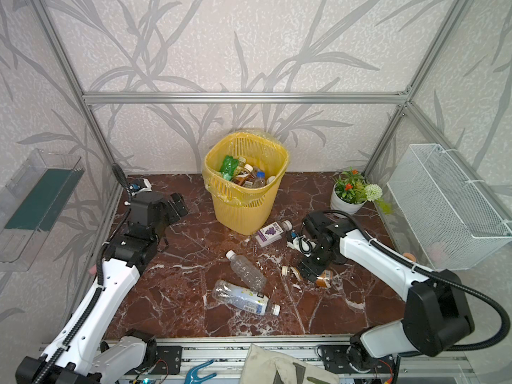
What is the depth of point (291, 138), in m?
1.131
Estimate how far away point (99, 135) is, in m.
1.060
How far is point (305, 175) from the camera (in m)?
1.232
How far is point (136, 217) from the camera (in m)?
0.547
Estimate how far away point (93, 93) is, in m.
0.950
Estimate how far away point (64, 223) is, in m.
0.891
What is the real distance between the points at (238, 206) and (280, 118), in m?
0.449
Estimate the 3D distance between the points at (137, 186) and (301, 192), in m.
0.761
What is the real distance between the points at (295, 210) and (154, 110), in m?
0.699
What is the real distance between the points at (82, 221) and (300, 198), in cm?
88.9
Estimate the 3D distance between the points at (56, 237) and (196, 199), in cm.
52.0
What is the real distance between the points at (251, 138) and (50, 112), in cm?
65.7
